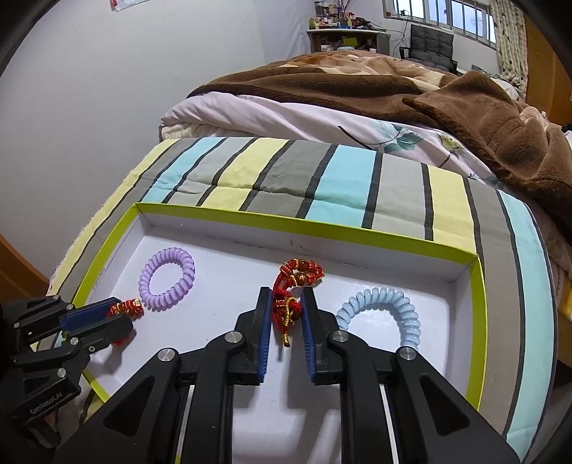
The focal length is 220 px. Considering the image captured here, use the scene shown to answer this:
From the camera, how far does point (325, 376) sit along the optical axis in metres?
0.065

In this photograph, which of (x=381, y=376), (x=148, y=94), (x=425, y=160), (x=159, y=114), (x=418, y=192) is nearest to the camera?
(x=381, y=376)

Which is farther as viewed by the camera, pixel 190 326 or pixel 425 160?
pixel 425 160

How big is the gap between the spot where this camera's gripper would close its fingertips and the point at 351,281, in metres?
0.042

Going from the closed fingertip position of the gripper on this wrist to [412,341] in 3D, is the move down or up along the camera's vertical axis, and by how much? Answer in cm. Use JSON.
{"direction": "down", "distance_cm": 1.9}

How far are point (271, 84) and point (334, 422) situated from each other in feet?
2.085

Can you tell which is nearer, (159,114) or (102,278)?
(102,278)

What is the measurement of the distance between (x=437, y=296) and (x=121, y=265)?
0.261m

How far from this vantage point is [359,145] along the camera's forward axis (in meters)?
0.326

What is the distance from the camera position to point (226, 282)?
0.145 metres

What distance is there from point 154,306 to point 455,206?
26.4 cm

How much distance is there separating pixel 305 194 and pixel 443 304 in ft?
0.447

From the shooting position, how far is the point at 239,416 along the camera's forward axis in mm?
92

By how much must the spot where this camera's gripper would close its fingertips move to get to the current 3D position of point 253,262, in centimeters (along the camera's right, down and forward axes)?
(-2.2, -2.1, 2.2)

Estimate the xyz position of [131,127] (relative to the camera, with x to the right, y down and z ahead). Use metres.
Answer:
(-0.818, -0.604, 0.852)

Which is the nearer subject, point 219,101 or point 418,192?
point 418,192

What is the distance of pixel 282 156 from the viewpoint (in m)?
0.219

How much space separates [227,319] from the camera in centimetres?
12.9

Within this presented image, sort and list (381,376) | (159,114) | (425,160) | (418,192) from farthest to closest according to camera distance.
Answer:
(159,114), (425,160), (418,192), (381,376)

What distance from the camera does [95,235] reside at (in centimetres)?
21.3

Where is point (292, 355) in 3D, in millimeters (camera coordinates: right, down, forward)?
(5, 65, 111)

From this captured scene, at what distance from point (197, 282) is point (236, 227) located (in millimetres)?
49

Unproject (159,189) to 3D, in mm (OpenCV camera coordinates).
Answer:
(-153, -61, 233)

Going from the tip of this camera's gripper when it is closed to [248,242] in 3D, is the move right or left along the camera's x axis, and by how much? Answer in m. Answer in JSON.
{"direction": "left", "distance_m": 0.027}

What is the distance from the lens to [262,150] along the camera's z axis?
0.765 ft

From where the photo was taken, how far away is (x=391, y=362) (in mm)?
66

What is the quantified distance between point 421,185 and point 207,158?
0.241 m
